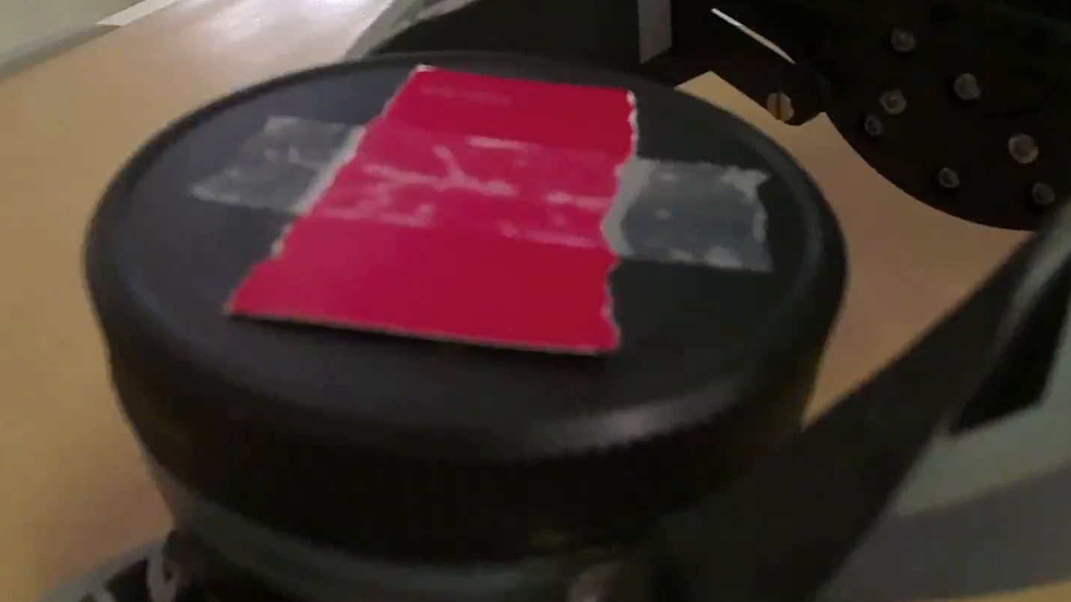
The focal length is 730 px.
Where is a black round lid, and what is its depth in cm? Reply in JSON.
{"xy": [415, 449], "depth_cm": 5.0}
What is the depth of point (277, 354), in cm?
5.5
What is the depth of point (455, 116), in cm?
8.1
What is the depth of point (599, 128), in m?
0.08
